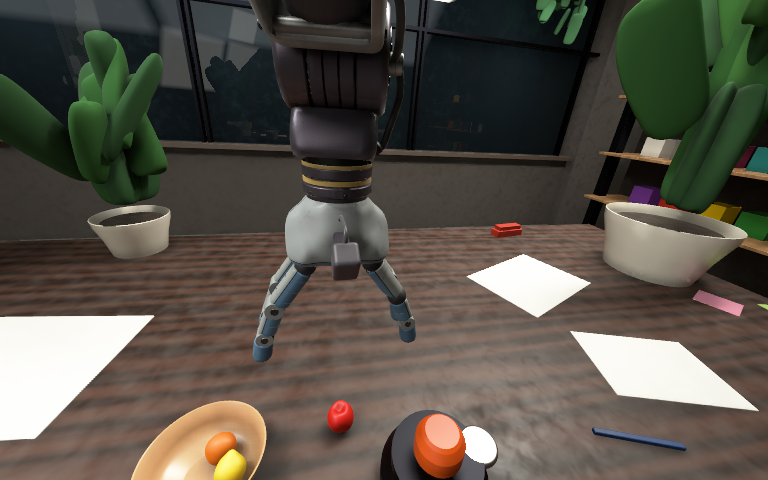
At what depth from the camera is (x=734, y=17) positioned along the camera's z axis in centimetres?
80.4

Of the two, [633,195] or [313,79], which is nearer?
[313,79]

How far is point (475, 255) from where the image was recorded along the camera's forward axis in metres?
1.091

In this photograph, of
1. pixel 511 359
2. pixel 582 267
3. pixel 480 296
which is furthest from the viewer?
pixel 582 267

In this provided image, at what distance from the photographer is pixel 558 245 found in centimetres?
123.4

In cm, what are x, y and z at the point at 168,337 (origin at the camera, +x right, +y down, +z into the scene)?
(-46.6, 21.1, 62.1)

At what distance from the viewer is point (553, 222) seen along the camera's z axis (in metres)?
3.732

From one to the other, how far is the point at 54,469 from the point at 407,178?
298.4 centimetres

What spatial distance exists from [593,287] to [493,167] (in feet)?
8.662

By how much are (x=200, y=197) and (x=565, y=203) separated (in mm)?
3988

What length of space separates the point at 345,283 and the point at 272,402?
1.303 ft

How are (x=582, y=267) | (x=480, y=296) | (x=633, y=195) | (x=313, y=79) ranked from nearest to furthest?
(x=313, y=79)
(x=480, y=296)
(x=582, y=267)
(x=633, y=195)

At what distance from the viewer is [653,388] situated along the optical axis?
0.575 meters

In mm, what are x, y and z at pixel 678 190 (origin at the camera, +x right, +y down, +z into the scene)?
(936, -157, 912)

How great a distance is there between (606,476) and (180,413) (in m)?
0.671

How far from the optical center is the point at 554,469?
16.98 inches

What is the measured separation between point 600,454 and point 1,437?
906mm

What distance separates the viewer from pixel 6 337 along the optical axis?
1.932ft

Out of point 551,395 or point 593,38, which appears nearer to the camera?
point 551,395

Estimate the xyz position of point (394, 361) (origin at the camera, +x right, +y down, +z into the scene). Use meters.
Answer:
(0.022, 0.254, 0.600)

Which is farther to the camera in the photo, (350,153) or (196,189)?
(196,189)

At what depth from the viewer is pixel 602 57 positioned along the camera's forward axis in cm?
303.3

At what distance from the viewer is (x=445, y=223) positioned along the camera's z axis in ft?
11.364
